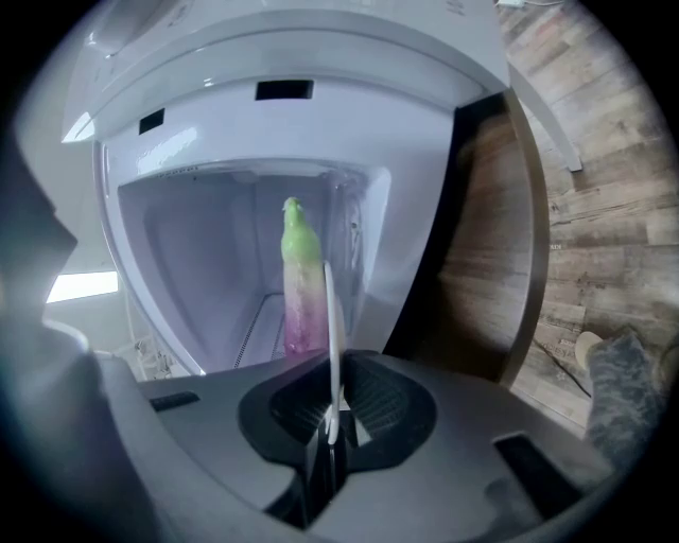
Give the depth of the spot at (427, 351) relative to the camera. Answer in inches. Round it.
4 in.
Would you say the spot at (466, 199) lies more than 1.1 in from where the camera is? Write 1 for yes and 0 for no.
1
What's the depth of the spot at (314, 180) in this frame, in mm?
292 mm.
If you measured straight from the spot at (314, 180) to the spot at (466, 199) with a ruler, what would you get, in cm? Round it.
29 cm.
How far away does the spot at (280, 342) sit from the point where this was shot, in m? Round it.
0.30 m.
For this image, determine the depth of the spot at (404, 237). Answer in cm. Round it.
8 cm.
